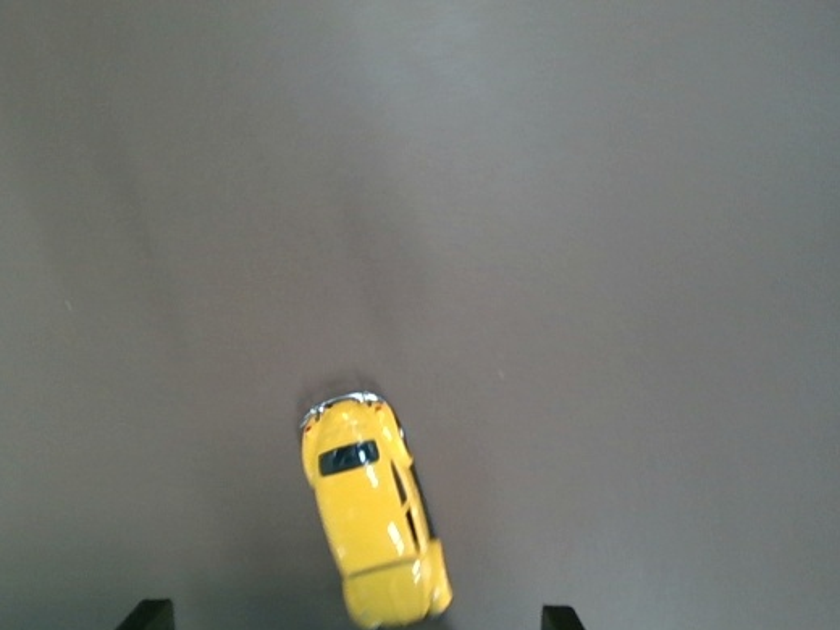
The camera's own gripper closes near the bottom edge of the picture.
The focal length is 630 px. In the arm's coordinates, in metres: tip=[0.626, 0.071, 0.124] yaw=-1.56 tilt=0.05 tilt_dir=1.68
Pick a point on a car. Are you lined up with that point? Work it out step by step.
Car: at (373, 514)
Going straight down, the gripper lands at: (389, 504)
Gap right in the picture ≈ -0.006 m
Gap up in the picture ≈ -0.004 m
Picture right, in the arm's axes = (cos(yaw), sin(yaw)) = (cos(-1.56), sin(-1.56)) = (0.011, -1.000)
Picture up, in the arm's axes = (-sin(yaw), cos(yaw)) = (1.000, 0.011)
Move = gap right × picture right + gap up × picture up = -0.006 × (0.011, -1.000) + (-0.004) × (1.000, 0.011) = (-0.004, 0.006) m
Target = tip + move = (0.626, 0.071) + (-0.004, 0.006) = (0.622, 0.077) m
Length of the move = √((-0.004)² + 0.006²) = 0.007 m
Lined up (within 0.02 m)? 0.007 < 0.02, so yes
